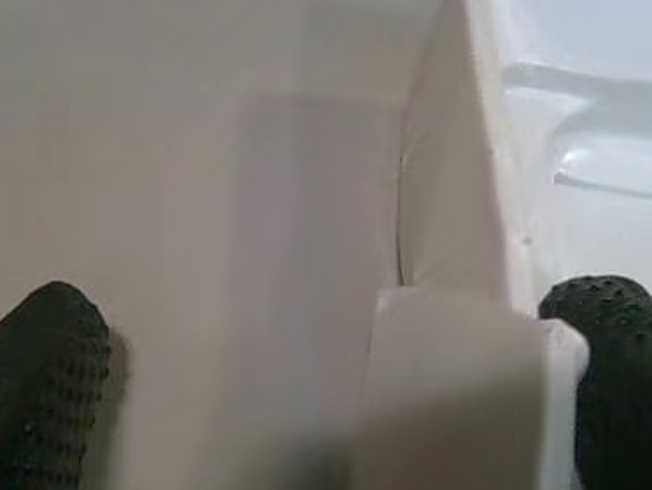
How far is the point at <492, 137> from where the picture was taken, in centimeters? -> 9.5 centimeters
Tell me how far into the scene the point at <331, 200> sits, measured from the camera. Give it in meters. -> 0.141 meters
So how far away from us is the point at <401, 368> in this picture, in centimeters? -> 7.9 centimeters
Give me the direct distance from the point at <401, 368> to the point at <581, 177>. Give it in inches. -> 3.1 inches
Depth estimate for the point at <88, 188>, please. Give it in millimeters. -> 133 millimeters
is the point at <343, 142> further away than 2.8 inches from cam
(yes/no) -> yes
